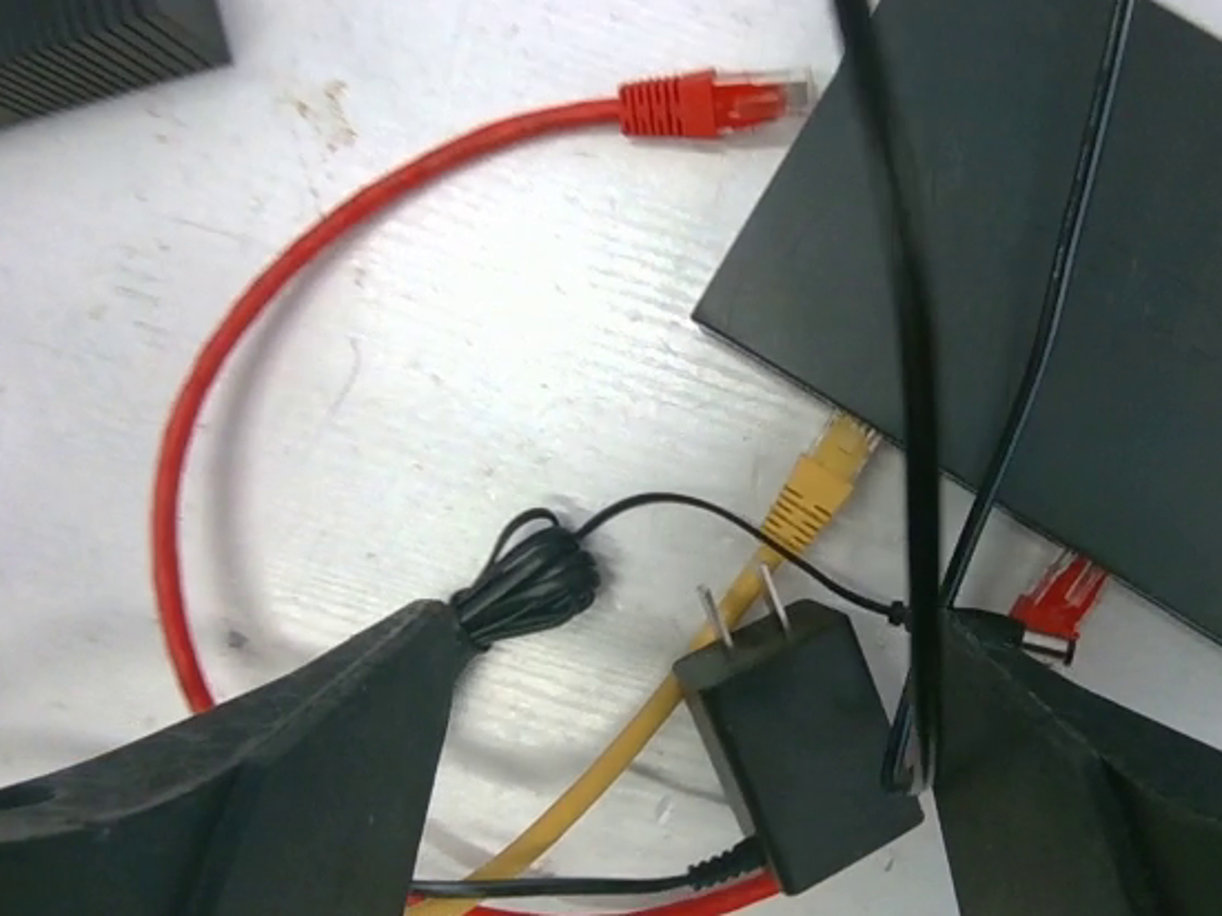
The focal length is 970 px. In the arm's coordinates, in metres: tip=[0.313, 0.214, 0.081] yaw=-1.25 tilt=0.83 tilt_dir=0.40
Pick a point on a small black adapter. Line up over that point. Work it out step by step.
Small black adapter: at (775, 686)
Going straight down, the gripper lands at: (712, 569)
Gap right in the image ≈ 0.015 m
Gap up in the image ≈ -0.020 m
Image right, in the arm's axes = (cos(yaw), sin(yaw)) = (cos(-1.25), sin(-1.25)) = (0.315, -0.949)
Image up, in the arm's axes = (-sin(yaw), cos(yaw)) = (0.949, 0.315)
Move = gap right × image right + gap up × image up = 0.015 × (0.315, -0.949) + (-0.020) × (0.949, 0.315) = (-0.014, -0.021) m
Goal = tip + move = (0.313, 0.214) + (-0.014, -0.021) = (0.299, 0.193) m
Length of the move = √((-0.014)² + (-0.021)²) = 0.025 m
Lined up before the move (within 0.02 m)? 0.025 ≥ 0.02, so no
